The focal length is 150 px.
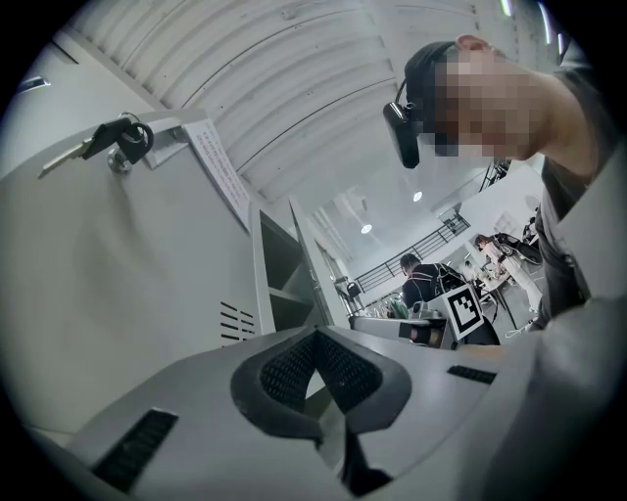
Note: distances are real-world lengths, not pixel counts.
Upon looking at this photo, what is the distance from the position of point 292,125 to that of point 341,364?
151.5 centimetres

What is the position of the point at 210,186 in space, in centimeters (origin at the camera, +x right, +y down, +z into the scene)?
(-13.5, -8.9, 16.6)

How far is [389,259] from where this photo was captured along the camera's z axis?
5860mm

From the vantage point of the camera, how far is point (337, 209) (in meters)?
4.549

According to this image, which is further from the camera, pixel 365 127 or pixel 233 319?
pixel 365 127

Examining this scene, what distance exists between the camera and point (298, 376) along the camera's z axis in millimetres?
80

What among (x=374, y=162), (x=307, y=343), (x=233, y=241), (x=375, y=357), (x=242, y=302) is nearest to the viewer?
(x=375, y=357)

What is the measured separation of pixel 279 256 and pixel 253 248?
32.3 centimetres

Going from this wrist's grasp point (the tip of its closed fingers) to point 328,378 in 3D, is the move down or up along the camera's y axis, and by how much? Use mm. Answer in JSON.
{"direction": "down", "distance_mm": 33}

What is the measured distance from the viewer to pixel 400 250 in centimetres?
578.4

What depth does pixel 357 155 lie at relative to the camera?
1353mm

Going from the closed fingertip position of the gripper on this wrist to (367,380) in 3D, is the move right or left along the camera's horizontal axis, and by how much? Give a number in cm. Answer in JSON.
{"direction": "right", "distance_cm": 1.9}

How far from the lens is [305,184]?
141.8cm

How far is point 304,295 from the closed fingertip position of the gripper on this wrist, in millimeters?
444

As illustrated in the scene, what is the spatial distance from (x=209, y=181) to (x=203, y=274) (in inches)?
5.36

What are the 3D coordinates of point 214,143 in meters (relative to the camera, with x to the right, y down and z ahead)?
(-0.170, -0.191, 0.195)

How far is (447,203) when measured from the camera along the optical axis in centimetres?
500.8

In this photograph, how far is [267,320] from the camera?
0.199 m

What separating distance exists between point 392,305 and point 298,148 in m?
2.136

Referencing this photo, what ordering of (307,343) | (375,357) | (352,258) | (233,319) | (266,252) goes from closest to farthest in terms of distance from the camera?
1. (375,357)
2. (307,343)
3. (233,319)
4. (266,252)
5. (352,258)

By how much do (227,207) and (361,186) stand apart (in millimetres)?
4623

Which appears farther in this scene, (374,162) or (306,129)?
(374,162)

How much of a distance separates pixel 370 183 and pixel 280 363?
4.862 m

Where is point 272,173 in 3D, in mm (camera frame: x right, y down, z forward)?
(-383, -776, 1325)

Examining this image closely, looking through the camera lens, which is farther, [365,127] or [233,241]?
[365,127]

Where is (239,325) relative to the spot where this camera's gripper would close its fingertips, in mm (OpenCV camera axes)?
(-82, 20, 24)

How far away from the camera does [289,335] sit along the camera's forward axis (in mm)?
90
